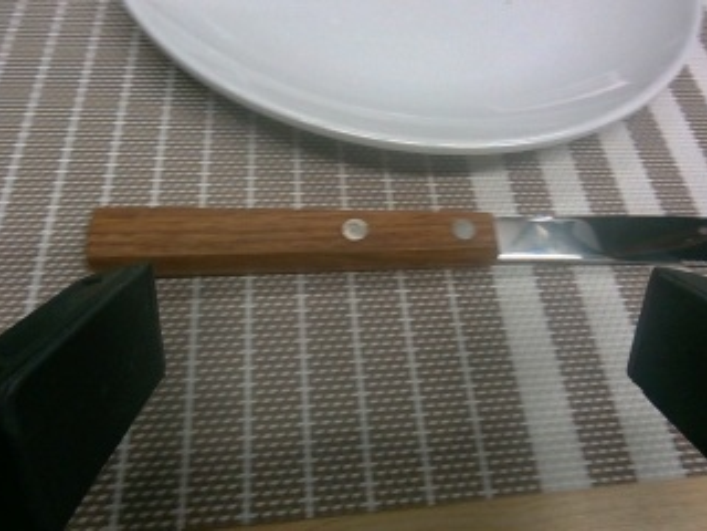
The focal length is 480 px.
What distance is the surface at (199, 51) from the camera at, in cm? About 13.4 centimeters
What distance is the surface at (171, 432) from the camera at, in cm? About 10.3 centimeters
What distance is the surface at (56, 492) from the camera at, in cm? About 6.1 centimeters
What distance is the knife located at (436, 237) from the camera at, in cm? About 11.9 centimeters
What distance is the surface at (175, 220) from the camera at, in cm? About 11.1 centimeters
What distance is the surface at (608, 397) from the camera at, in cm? About 11.5 centimeters
